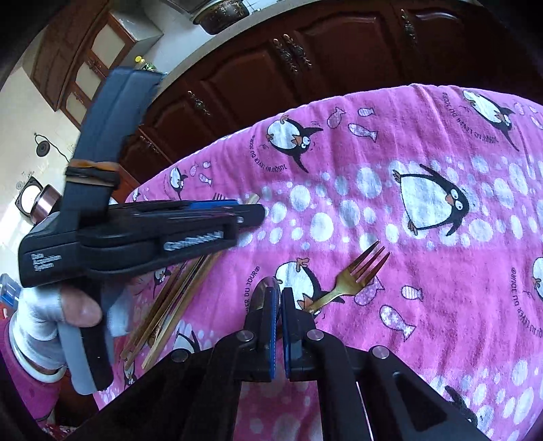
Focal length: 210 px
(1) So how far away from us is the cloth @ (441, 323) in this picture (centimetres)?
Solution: About 7.7 centimetres.
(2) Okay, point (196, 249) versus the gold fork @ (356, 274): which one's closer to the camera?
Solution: Point (196, 249), it seems.
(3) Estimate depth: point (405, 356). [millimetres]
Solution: 79 millimetres from the camera.
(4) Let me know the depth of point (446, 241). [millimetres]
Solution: Approximately 97 millimetres.
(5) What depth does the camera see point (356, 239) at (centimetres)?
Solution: Its depth is about 13.4 centimetres.
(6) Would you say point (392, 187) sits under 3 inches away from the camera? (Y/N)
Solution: N.
